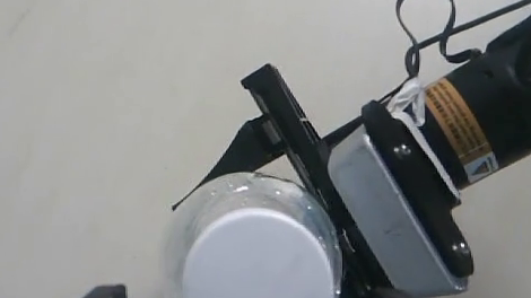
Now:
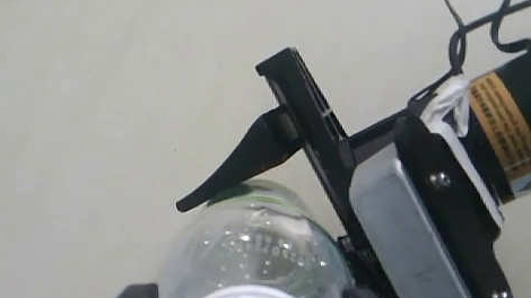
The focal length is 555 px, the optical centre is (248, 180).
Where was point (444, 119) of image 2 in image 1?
[404, 110]
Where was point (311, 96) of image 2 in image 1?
[290, 104]
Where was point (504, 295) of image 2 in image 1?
[462, 245]
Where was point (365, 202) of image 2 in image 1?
[341, 173]
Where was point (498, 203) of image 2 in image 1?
[455, 185]
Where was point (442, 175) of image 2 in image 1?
[403, 146]
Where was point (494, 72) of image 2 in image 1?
[444, 78]
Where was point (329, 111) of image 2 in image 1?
[306, 119]
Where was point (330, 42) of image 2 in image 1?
[303, 69]
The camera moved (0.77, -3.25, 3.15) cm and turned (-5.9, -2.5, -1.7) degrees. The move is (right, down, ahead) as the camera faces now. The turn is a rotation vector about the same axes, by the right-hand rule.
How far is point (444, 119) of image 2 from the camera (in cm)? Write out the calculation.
Match in image 1: (404, 110)
Lens distortion: small
Without the rotation = (404, 110) rotated by (5.9, 2.5, 1.7) degrees = (437, 55)
Shift in y = 55 - 119 = -64 px
Pixels from centre = 55 - 180 = -125 px
Depth = (focal length · move down - pixels from centre · move ahead) / shift = (555 · (-3.25) - (-125) · 3.15) / (-64) = (-1803.75 - (-393.75)) / (-64) = -1410 / (-64) = 22.0 cm
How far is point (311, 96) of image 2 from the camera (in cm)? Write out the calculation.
Match in image 1: (290, 104)
Lens distortion: small
Without the rotation = (290, 104) rotated by (5.9, 2.5, 1.7) degrees = (319, 46)
Shift in y = 46 - 96 = -50 px
Pixels from centre = 46 - 180 = -134 px
Depth = (focal length · move down - pixels from centre · move ahead) / shift = (555 · (-3.25) - (-134) · 3.15) / (-50) = (-1803.75 - (-422.1)) / (-50) = -1381.65 / (-50) = 27.6 cm
